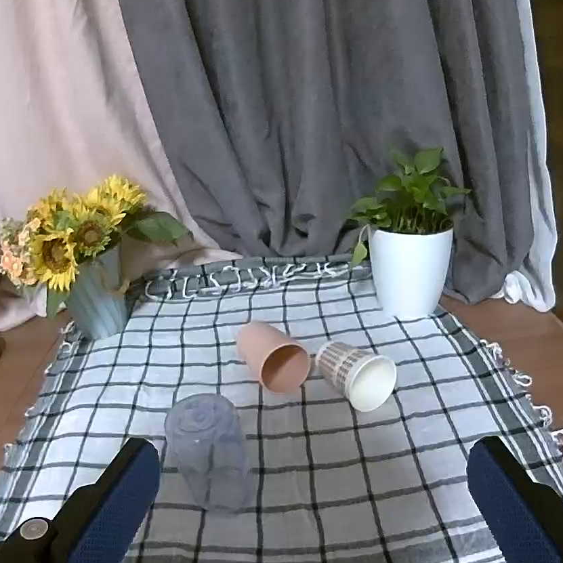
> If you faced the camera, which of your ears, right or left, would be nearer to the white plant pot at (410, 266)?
Left
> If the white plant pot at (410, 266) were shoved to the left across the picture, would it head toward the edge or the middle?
The middle
